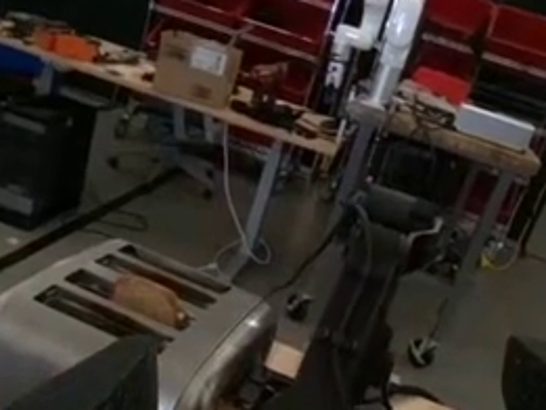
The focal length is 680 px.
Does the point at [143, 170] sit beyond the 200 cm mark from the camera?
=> Yes
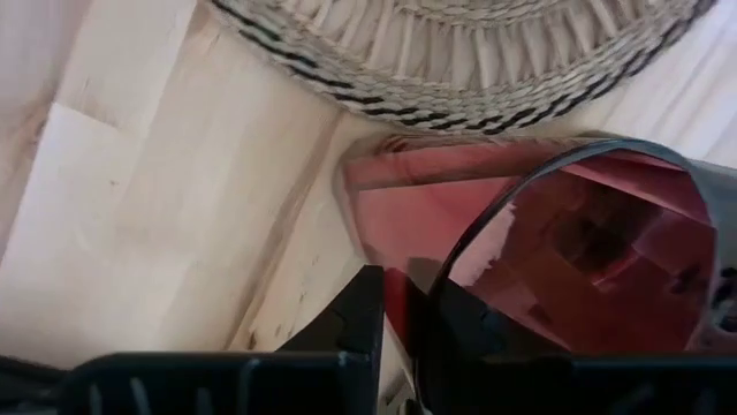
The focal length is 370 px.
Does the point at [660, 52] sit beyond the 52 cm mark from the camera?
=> No
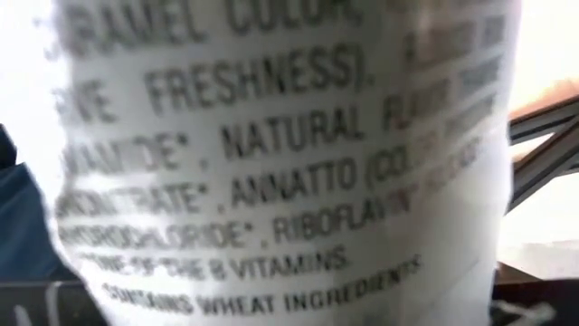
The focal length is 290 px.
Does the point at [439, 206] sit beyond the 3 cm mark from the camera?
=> Yes
